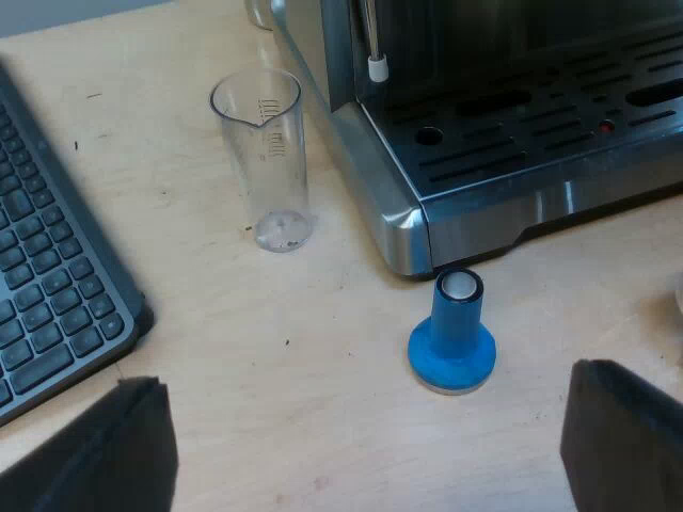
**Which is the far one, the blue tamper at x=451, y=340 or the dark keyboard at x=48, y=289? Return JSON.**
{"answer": "dark keyboard"}

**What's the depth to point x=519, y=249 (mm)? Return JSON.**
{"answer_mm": 437}

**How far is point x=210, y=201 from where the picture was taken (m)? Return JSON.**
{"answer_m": 0.483}

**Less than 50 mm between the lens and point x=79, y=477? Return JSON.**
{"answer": false}

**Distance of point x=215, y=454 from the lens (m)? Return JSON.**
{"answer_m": 0.354}

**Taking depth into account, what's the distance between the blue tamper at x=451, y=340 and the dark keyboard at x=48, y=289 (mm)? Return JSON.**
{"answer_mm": 256}

